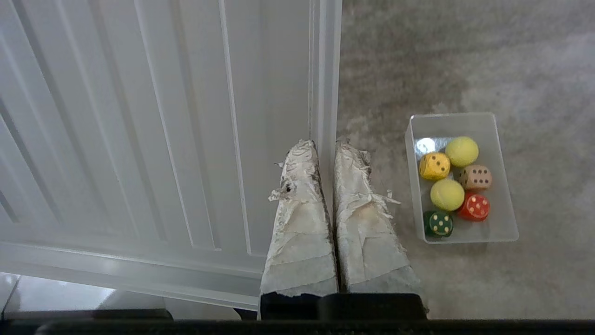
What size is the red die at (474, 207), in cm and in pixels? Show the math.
Real size ≈ 5.6 cm
Opposite edges: (470, 220), (479, 194)
Size in pixels = √((479 - 470)² + (220 - 194)²) = 28 px
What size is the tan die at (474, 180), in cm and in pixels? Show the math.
Real size ≈ 5.3 cm
Opposite edges: (474, 164), (475, 190)
Size in pixels = √((475 - 474)² + (190 - 164)²) = 26 px
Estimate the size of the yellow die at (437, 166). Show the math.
Real size ≈ 6.2 cm
Opposite edges: (419, 166), (450, 166)
Size in pixels = 450 - 419 = 31 px
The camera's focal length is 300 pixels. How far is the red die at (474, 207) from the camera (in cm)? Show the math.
Depth = focal length × real size / size in pixels = 300 × 5.6 / 28 = 60.0 cm
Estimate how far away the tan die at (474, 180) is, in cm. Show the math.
Depth = focal length × real size / size in pixels = 300 × 5.3 / 26 = 61.2 cm
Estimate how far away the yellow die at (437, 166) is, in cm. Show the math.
Depth = focal length × real size / size in pixels = 300 × 6.2 / 31 = 60.0 cm
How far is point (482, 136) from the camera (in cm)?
63.1
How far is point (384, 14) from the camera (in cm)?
79.5
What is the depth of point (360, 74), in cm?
75.5
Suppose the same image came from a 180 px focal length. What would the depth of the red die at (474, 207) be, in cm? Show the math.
Depth = focal length × real size / size in pixels = 180 × 5.6 / 28 = 36.0 cm
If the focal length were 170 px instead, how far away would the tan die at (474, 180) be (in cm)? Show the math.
Depth = focal length × real size / size in pixels = 170 × 5.3 / 26 = 34.7 cm
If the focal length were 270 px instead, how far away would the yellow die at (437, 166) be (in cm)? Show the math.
Depth = focal length × real size / size in pixels = 270 × 6.2 / 31 = 54.0 cm
